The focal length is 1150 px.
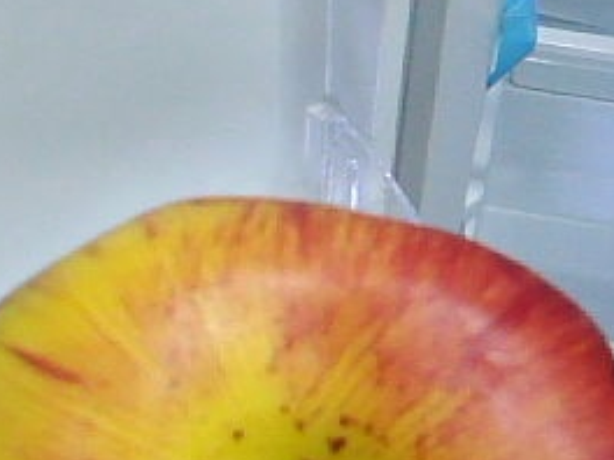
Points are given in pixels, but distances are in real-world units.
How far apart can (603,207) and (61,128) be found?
0.945 m

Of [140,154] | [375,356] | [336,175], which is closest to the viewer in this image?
[375,356]

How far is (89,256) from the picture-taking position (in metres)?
0.100

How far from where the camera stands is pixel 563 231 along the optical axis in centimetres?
135.8

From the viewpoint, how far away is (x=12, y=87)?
46.3 cm

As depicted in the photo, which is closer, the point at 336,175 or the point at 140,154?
the point at 140,154

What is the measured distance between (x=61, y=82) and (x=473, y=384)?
0.410 metres

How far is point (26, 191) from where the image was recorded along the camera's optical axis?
50.9 cm

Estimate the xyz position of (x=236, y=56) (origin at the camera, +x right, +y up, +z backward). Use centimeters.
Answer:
(-3.3, 8.1, -53.0)

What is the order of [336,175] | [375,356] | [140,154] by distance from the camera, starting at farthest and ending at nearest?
[336,175]
[140,154]
[375,356]

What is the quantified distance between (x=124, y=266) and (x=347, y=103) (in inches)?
18.82

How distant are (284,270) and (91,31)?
1.289 feet

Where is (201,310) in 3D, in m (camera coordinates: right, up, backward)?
(-0.009, -0.006, -0.092)

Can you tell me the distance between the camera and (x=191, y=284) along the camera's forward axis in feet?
0.307

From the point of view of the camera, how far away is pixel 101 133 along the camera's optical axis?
1.683 ft

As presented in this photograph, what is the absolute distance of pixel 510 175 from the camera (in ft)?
4.357

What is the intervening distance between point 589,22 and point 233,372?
122.9 centimetres

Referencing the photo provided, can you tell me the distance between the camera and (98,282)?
0.096 m

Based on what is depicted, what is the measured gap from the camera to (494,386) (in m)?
0.091

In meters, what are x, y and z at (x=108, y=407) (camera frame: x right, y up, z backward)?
(-0.016, -0.014, -0.089)

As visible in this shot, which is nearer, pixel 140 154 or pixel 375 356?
pixel 375 356
